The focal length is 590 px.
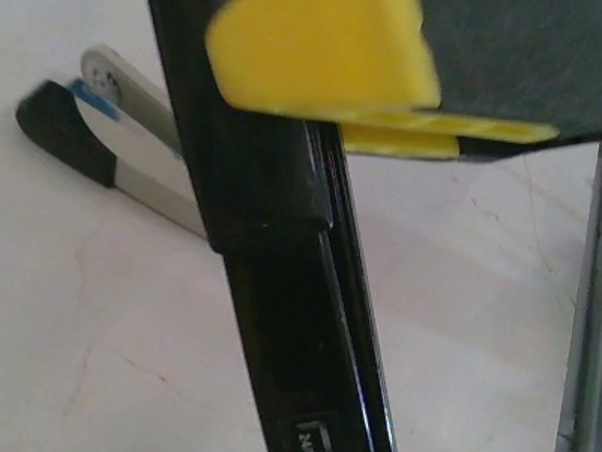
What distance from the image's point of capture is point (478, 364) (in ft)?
1.10

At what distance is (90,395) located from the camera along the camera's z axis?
0.24m

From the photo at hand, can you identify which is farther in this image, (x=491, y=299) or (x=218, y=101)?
(x=491, y=299)

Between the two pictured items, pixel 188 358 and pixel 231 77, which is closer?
pixel 231 77

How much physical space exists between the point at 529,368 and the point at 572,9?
0.961 feet

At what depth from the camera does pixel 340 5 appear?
95 millimetres

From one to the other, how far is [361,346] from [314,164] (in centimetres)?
4.1

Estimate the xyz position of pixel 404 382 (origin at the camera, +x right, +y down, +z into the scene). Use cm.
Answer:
(5.4, 8.2, 30.8)

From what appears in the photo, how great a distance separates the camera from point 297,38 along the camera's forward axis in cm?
10.0

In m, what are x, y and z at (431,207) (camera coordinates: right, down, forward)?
(0.089, -0.012, 0.411)

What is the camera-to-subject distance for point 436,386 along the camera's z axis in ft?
1.03

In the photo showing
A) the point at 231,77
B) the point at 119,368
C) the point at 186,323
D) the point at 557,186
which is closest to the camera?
the point at 231,77

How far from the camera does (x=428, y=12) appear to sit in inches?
3.65

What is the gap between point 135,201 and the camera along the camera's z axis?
32.1cm

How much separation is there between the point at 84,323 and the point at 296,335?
17.3 cm

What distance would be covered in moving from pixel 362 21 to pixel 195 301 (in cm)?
22.0

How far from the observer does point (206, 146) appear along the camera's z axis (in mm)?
115

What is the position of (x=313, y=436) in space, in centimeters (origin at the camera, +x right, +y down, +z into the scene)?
(0.3, 4.6, 12.6)

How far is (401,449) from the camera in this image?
28.1cm

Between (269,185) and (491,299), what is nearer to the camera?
(269,185)

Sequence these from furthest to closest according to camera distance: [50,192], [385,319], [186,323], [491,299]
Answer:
[491,299]
[385,319]
[50,192]
[186,323]

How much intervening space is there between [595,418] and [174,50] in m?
0.33

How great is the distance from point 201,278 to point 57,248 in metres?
0.07
